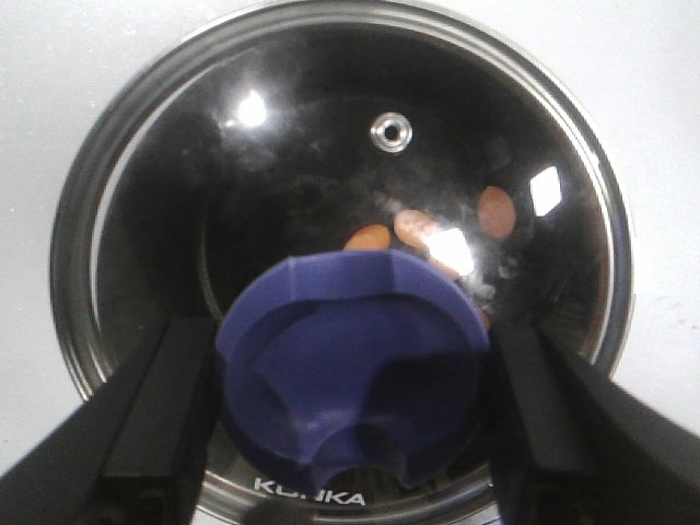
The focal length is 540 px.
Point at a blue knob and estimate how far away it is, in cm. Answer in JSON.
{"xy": [353, 350], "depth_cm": 9.9}
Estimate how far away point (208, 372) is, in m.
0.097
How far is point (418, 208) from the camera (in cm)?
25.8
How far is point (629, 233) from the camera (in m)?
0.169
